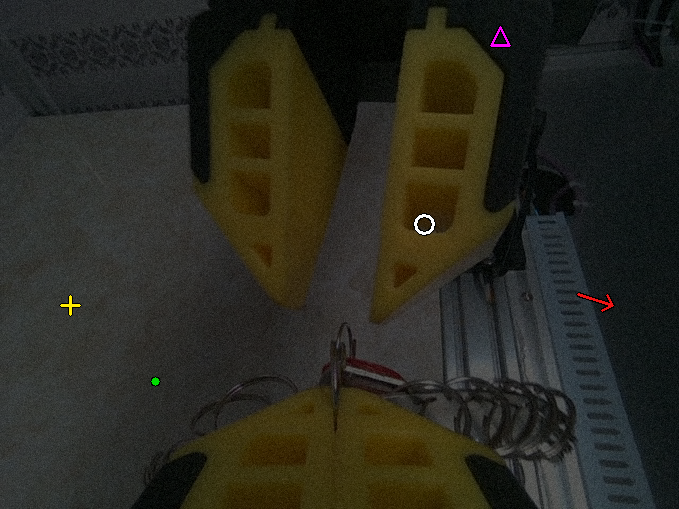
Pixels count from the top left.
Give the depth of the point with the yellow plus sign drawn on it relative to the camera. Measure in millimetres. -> About 455 millimeters.
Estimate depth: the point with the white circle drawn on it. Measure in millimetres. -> About 106 millimeters.
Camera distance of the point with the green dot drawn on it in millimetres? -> About 383 millimeters.
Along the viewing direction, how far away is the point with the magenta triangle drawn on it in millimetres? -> About 77 millimeters.
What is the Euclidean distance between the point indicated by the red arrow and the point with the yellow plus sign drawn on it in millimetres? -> About 541 millimeters.
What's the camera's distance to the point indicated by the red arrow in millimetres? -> About 359 millimeters.
